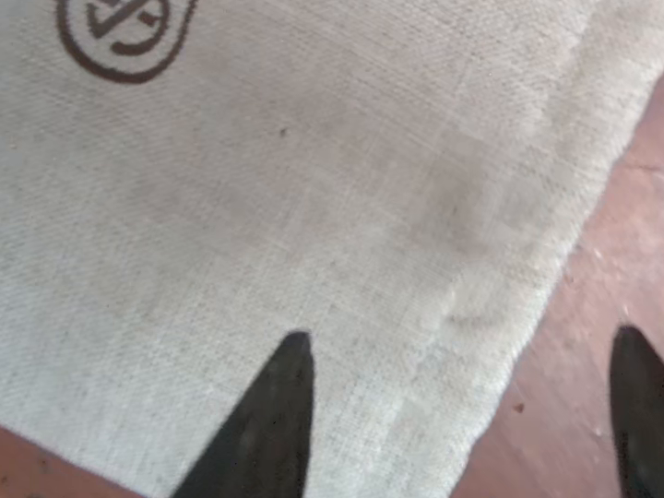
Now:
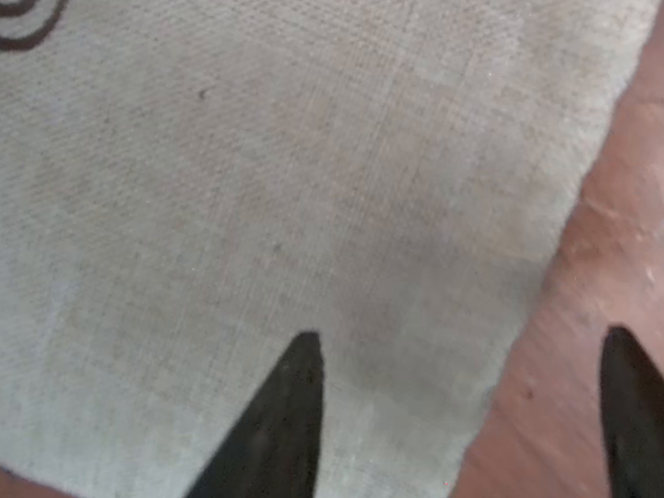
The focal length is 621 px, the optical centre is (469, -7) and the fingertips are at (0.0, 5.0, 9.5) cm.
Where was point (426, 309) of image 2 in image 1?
[452, 322]
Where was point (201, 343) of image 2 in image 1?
[258, 342]
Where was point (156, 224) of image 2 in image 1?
[231, 237]
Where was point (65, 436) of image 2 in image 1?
[122, 422]
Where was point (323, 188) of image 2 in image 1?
[377, 217]
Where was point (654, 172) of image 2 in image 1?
[634, 224]
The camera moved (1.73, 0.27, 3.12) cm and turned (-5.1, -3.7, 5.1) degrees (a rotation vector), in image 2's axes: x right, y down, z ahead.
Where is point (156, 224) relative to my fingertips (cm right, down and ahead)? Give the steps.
Match in image 1: (231, 237)
Lens distortion: small
With the camera's turn undone = (231, 237) rotated by (5.1, 3.7, -5.1) degrees = (301, 188)
Parallax in x = 301 - 156 = 145 px
Pixels from centre = 301 - 469 = -168 px
Depth = (focal length * move right - pixels from centre * move ahead) / parallax = (621 * 1.73 - (-168) * 3.12) / 145 = (1074.33 - (-524.16)) / 145 = 1598.49 / 145 = 11.0 cm
Right of the camera ≈ -5.5 cm
Down from the camera ≈ 3.8 cm
Offset = (right, down, depth) - fingertips = (-5.5, 3.8, 11.0) - (0.0, 5.0, 9.5) = (-5.5, -1.2, 1.5) cm
If I closed now, would that point be between the fingertips? no
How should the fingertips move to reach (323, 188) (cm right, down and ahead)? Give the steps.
Match in image 1: (377, 217)
Lens distortion: small
With the camera's turn undone = (377, 217) rotated by (5.1, 3.7, -5.1) degrees = (437, 160)
Parallax in x = 437 - 323 = 114 px
Pixels from centre = 437 - 469 = -32 px
Depth = (focal length * move right - pixels from centre * move ahead) / parallax = (621 * 1.73 - (-32) * 3.12) / 114 = (1074.33 - (-99.84)) / 114 = 1174.17 / 114 = 10.3 cm
Right of the camera ≈ -2.4 cm
Down from the camera ≈ 3.0 cm
Offset = (right, down, depth) - fingertips = (-2.4, 3.0, 10.3) - (0.0, 5.0, 9.5) = (-2.4, -2.0, 0.8) cm
If I closed now, would that point be between the fingertips? no
